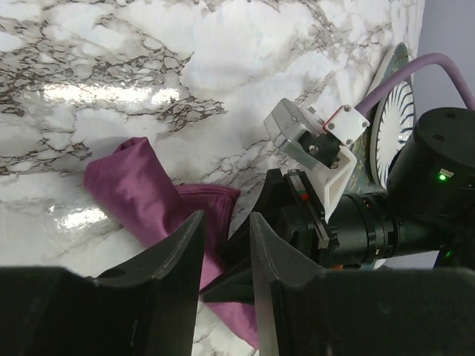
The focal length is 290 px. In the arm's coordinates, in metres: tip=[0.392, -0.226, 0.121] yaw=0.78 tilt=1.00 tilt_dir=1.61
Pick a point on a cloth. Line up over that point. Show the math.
Cloth: pixel (128, 181)
Spot straight below the gripper: (161, 196)
Gap right in the image ≈ -0.020 m
Gap up in the image ≈ 0.013 m
Image right, in the arm's axes = (cos(yaw), sin(yaw)) = (cos(0.78), sin(0.78)) = (0.711, 0.703)
Image up, in the arm's axes = (-sin(yaw), cos(yaw)) = (-0.703, 0.711)
Move = gap right * image right + gap up * image up = -0.020 * (0.711, 0.703) + 0.013 * (-0.703, 0.711) = (-0.023, -0.005) m
Goal = tip + move = (0.392, -0.226) + (-0.023, -0.005) = (0.369, -0.231) m
Length of the move = sqrt((-0.023)^2 + (-0.005)^2) = 0.024 m
Lined up before moving (within 0.02 m)? 0.024 >= 0.02, so no
